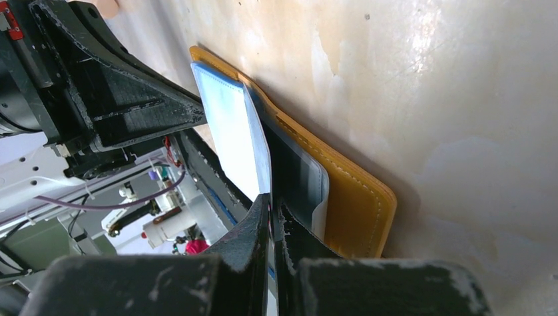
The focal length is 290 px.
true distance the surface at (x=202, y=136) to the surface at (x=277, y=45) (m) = 0.206
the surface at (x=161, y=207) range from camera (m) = 1.429
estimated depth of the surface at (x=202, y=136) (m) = 0.298
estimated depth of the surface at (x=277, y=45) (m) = 0.109
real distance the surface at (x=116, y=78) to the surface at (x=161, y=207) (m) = 1.351
